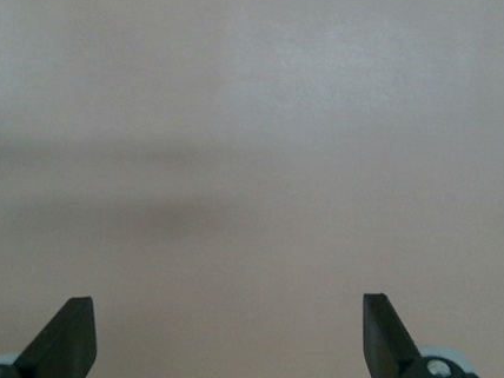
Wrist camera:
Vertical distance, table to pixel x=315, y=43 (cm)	0.0
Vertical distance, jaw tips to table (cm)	45.0
